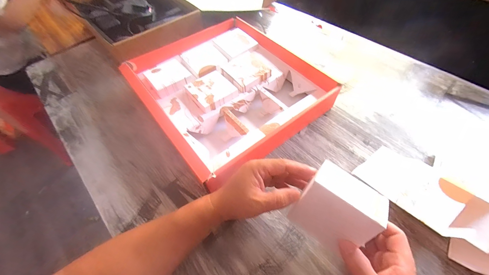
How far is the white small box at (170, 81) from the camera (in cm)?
50.4
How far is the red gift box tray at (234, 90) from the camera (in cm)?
50.7
